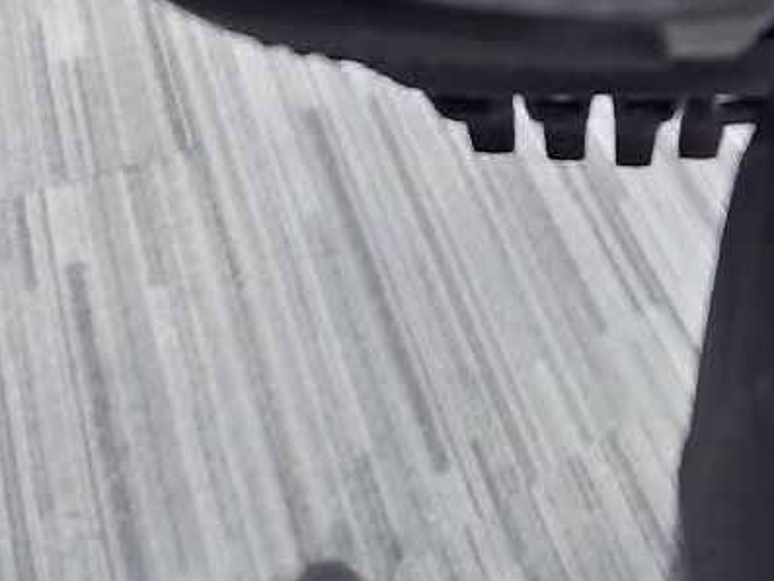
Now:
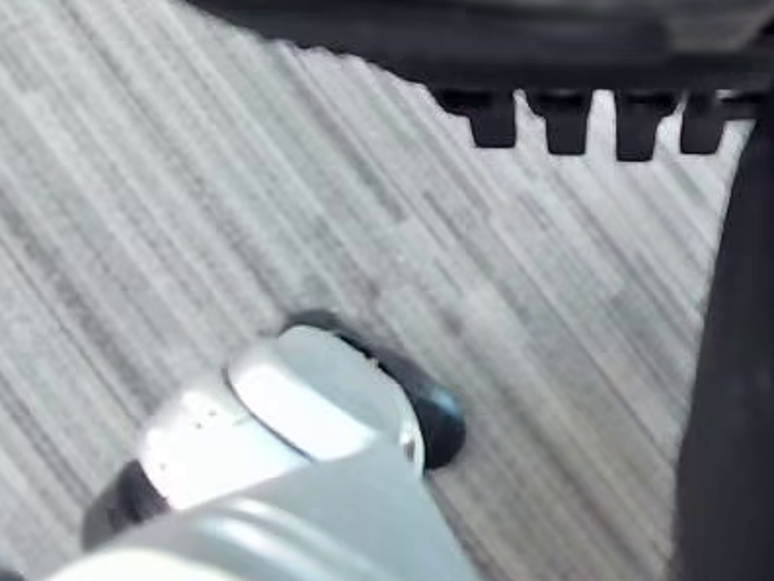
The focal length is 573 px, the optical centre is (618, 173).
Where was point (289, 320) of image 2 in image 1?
[304, 571]
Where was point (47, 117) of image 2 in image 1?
[164, 314]
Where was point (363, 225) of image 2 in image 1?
[404, 469]
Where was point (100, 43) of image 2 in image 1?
[231, 251]
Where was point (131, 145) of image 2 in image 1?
[224, 351]
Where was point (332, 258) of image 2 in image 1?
[365, 503]
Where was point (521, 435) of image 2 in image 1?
out of view
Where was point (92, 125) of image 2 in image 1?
[198, 327]
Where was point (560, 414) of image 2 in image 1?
out of view
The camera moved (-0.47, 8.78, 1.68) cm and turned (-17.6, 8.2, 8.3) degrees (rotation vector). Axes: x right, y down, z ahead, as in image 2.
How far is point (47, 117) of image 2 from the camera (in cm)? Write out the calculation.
Match in image 1: (164, 314)
Lens distortion: small
Without the rotation = (164, 314) rotated by (17.6, -8.2, -8.3) degrees = (56, 217)
Shift in y = 217 - 117 = 100 px
Pixels from centre = 217 - 173 = 44 px
Depth = (focal length × move down - pixels from centre × move ahead) / shift = (573 × 8.78 - 44 × 1.68) / 100 = (5030.94 - 73.92) / 100 = 4957.02 / 100 = 49.6 cm
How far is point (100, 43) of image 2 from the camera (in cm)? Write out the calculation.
Match in image 1: (231, 251)
Lens distortion: small
Without the rotation = (231, 251) rotated by (17.6, -8.2, -8.3) degrees = (107, 141)
Shift in y = 141 - 43 = 98 px
Pixels from centre = 141 - 173 = -32 px
Depth = (focal length × move down - pixels from centre × move ahead) / shift = (573 × 8.78 - (-32) × 1.68) / 98 = (5030.94 - (-53.76)) / 98 = 5084.7 / 98 = 51.9 cm
